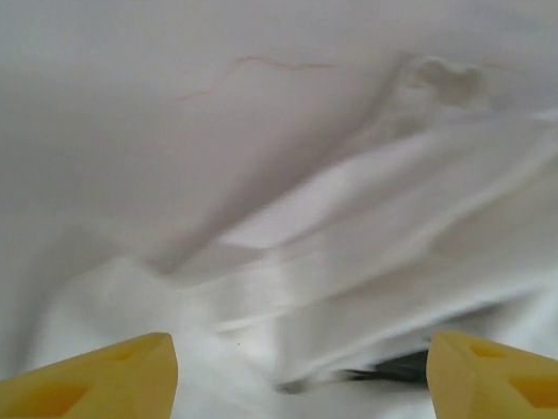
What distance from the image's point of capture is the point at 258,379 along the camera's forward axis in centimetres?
19.1

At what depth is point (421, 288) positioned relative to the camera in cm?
17.5

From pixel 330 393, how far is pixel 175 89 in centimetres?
16.9

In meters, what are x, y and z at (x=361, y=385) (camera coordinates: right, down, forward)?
(0.037, 0.079, 0.188)

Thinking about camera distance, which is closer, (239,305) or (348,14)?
(239,305)

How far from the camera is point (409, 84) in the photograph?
309mm

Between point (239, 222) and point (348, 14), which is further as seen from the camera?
point (348, 14)

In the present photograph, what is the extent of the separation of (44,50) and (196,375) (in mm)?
163

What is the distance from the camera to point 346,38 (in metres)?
0.291

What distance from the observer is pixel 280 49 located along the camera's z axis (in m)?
0.261

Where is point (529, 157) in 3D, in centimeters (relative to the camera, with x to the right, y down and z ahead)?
(10.6, -2.2, 17.1)

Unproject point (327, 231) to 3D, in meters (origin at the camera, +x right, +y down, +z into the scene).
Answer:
(0.024, 0.011, 0.209)

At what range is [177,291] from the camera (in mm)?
184

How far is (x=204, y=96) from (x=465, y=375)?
7.65 inches

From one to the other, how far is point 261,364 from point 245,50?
6.89 inches

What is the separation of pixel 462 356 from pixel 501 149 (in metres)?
0.133

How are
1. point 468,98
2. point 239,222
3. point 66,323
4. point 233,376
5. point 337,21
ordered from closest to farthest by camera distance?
point 66,323 < point 233,376 < point 239,222 < point 337,21 < point 468,98

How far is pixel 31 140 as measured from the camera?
18.5cm

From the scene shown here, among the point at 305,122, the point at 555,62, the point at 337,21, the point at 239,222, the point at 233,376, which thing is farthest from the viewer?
the point at 555,62

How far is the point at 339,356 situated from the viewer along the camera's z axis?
183 mm

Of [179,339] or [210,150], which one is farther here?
[210,150]

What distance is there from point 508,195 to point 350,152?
0.356 feet

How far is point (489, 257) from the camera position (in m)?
0.166
